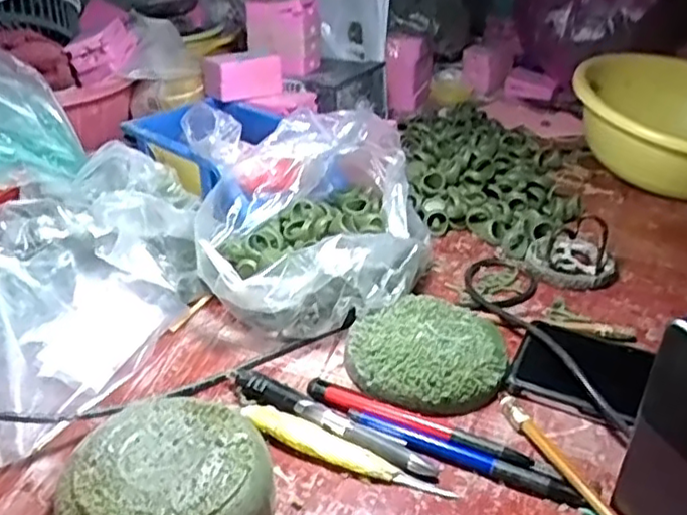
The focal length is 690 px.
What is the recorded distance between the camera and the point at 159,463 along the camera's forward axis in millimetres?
346

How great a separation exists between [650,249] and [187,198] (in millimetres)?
417

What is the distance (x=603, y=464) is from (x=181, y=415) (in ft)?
0.796

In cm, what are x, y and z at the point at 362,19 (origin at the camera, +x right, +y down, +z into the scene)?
(2.5, -30.8, 89.0)

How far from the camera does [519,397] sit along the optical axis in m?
0.444

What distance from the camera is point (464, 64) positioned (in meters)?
1.041

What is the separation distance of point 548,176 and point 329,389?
0.450 metres

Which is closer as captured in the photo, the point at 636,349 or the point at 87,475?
the point at 87,475

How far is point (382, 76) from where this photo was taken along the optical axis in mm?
810

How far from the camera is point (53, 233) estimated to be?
50.8 cm

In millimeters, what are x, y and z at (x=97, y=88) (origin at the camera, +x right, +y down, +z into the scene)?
(-236, -162, 659)

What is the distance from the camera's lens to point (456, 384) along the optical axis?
0.428 m

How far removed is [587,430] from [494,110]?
670mm

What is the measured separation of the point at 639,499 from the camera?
344mm

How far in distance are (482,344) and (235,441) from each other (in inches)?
7.23

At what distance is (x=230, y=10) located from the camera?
916 mm

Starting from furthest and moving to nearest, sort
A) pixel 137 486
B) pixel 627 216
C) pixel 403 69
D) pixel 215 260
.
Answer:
pixel 403 69 > pixel 627 216 > pixel 215 260 > pixel 137 486

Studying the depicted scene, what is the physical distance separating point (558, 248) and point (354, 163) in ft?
0.640

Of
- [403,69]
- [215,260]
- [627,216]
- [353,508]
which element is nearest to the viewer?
[353,508]

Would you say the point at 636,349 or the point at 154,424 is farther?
the point at 636,349

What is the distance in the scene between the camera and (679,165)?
0.678 metres

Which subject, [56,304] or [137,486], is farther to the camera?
[56,304]

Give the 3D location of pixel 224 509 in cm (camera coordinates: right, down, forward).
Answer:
(-5.7, 12.1, 32.9)
